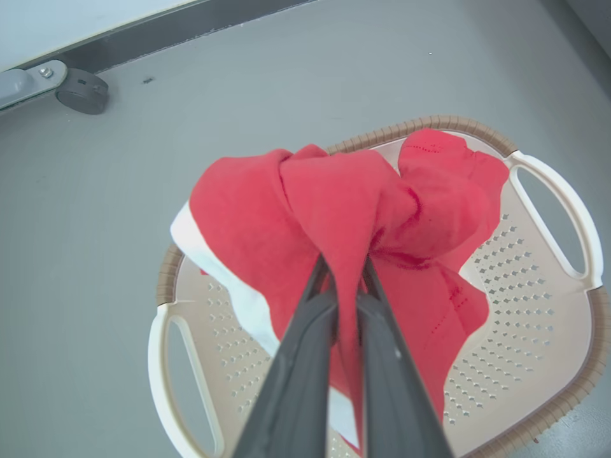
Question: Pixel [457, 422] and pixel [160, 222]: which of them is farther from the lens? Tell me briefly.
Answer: My answer is pixel [160, 222].

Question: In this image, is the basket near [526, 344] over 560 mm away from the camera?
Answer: No.

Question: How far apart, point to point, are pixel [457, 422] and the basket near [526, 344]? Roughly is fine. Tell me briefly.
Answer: Around 88 mm, point to point.

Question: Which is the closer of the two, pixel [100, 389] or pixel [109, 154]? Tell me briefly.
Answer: Pixel [100, 389] is closer.

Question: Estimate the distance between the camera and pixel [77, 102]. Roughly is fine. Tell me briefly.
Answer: About 484 mm from the camera.

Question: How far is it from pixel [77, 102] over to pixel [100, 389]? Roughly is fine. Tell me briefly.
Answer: That's roughly 401 mm.

